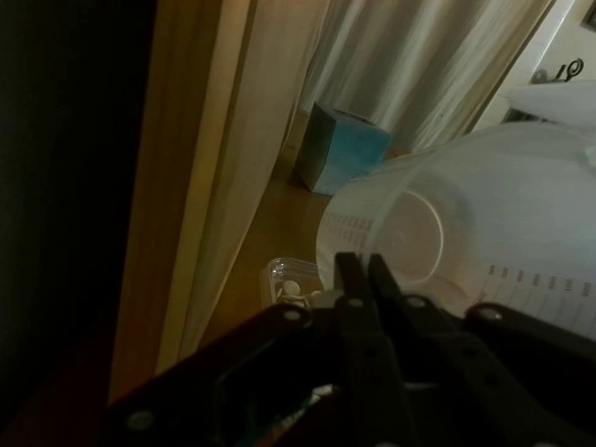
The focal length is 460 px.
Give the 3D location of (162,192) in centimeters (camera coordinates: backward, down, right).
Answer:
(-17.1, -1.2, -5.1)

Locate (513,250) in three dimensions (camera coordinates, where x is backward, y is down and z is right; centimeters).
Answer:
(-22.7, 1.3, 10.5)

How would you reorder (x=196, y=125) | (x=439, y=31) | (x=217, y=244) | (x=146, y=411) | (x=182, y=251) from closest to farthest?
(x=146, y=411), (x=196, y=125), (x=182, y=251), (x=217, y=244), (x=439, y=31)

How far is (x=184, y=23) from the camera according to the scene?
0.146 metres

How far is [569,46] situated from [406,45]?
96.6cm

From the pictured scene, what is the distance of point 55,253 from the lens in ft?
0.947

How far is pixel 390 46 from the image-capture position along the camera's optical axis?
77.26 inches

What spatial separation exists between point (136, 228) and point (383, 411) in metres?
0.130

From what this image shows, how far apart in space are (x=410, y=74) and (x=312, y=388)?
6.878 feet

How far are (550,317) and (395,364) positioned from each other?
0.155 m

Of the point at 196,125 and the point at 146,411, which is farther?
the point at 196,125

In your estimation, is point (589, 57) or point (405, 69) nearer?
point (405, 69)

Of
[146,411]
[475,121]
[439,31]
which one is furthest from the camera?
[475,121]

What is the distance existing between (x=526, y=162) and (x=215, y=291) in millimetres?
247

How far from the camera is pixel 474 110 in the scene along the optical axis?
220.3 centimetres

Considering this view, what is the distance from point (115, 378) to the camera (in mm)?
212

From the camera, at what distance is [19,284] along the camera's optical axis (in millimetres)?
261

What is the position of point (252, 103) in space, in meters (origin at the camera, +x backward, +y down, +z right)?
(-0.252, -0.066, -0.026)

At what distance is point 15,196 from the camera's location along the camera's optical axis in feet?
0.766

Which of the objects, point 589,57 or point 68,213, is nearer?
point 68,213

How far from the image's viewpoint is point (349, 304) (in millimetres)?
128

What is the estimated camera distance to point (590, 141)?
19.2 cm

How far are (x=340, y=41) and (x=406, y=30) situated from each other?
0.277m
